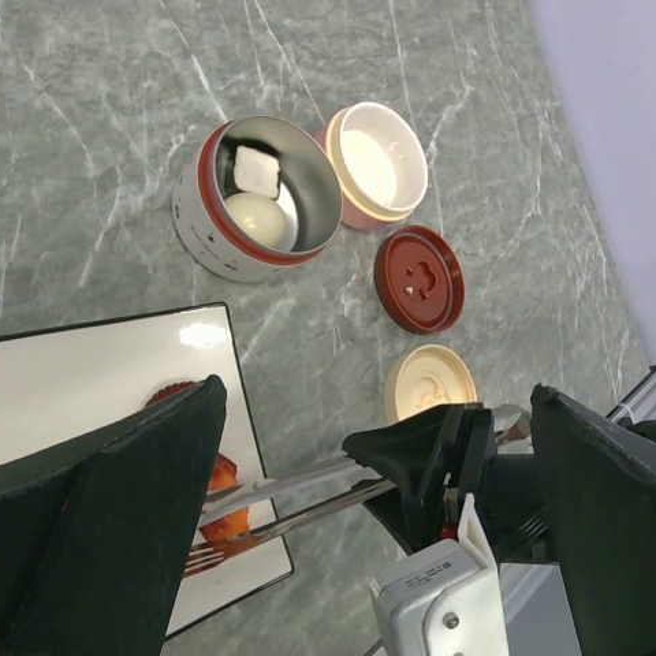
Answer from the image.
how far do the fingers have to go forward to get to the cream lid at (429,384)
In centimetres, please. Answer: About 23.4 cm
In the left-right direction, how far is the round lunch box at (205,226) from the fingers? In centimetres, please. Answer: 13.3 cm to the left
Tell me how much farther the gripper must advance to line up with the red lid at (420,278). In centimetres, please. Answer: About 33.2 cm
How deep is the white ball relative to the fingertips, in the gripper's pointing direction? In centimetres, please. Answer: About 24.1 cm
